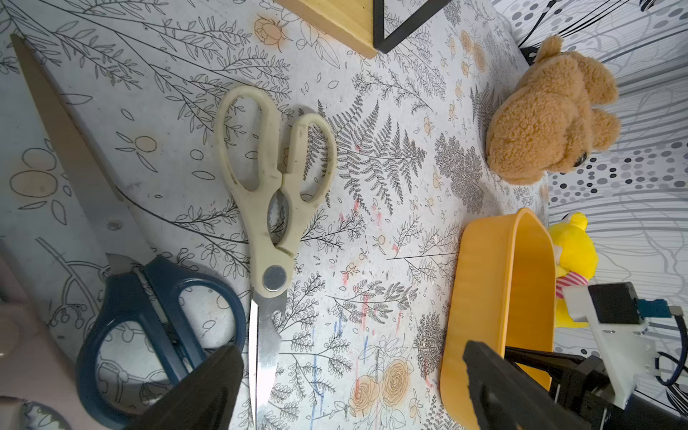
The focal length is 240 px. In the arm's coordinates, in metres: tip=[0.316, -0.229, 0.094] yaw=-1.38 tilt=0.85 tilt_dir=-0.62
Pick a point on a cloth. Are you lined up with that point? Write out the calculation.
Cloth: pixel (144, 61)
Where the gripper would land, going straight down: (268, 306)
Gap right in the picture ≈ -0.068 m
Gap up in the picture ≈ 0.128 m
Picture right, in the arm's axes = (cos(yaw), sin(yaw)) = (cos(-1.38), sin(-1.38)) = (0.190, -0.982)
Picture up, in the arm's axes = (-sin(yaw), cos(yaw)) = (0.982, 0.190)
Move = gap right × picture right + gap up × picture up = -0.068 × (0.190, -0.982) + 0.128 × (0.982, 0.190) = (0.113, 0.091) m
Target = tip + move = (0.316, -0.229) + (0.113, 0.091) = (0.429, -0.138) m
Length of the move = √(0.113² + 0.091²) = 0.145 m
Lined up (within 0.02 m)? 0.145 ≥ 0.02, so no
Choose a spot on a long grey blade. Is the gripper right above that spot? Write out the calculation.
Long grey blade: pixel (113, 224)
Where the gripper would land, going straight down: (268, 306)
Gap right in the picture ≈ -0.076 m
Gap up in the picture ≈ 0.049 m
Picture right, in the arm's axes = (cos(yaw), sin(yaw)) = (cos(-1.38), sin(-1.38)) = (0.190, -0.982)
Picture up, in the arm's axes = (-sin(yaw), cos(yaw)) = (0.982, 0.190)
Move = gap right × picture right + gap up × picture up = -0.076 × (0.190, -0.982) + 0.049 × (0.982, 0.190) = (0.034, 0.084) m
Target = tip + move = (0.316, -0.229) + (0.034, 0.084) = (0.350, -0.145) m
Length of the move = √(0.034² + 0.084²) = 0.091 m
Lined up (within 0.02 m)? 0.091 ≥ 0.02, so no
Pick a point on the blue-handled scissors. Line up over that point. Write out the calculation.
Blue-handled scissors: pixel (127, 305)
Where the gripper would land, going straight down: (268, 306)
Gap right in the picture ≈ -0.070 m
Gap up in the picture ≈ 0.014 m
Picture right, in the arm's axes = (cos(yaw), sin(yaw)) = (cos(-1.38), sin(-1.38)) = (0.190, -0.982)
Picture up, in the arm's axes = (-sin(yaw), cos(yaw)) = (0.982, 0.190)
Move = gap right × picture right + gap up × picture up = -0.070 × (0.190, -0.982) + 0.014 × (0.982, 0.190) = (0.000, 0.071) m
Target = tip + move = (0.316, -0.229) + (0.000, 0.071) = (0.316, -0.158) m
Length of the move = √(0.000² + 0.071²) = 0.071 m
Lined up before the move (within 0.02 m)? 0.071 ≥ 0.02, so no
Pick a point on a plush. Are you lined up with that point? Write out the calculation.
Plush: pixel (548, 129)
Where the gripper would land, going straight down: (268, 306)
Gap right in the picture ≈ 0.310 m
Gap up in the picture ≈ 0.164 m
Picture right, in the arm's axes = (cos(yaw), sin(yaw)) = (cos(-1.38), sin(-1.38)) = (0.190, -0.982)
Picture up, in the arm's axes = (-sin(yaw), cos(yaw)) = (0.982, 0.190)
Move = gap right × picture right + gap up × picture up = 0.310 × (0.190, -0.982) + 0.164 × (0.982, 0.190) = (0.220, -0.273) m
Target = tip + move = (0.316, -0.229) + (0.220, -0.273) = (0.536, -0.502) m
Length of the move = √(0.220² + (-0.273)²) = 0.351 m
Lined up (within 0.02 m)? 0.351 ≥ 0.02, so no
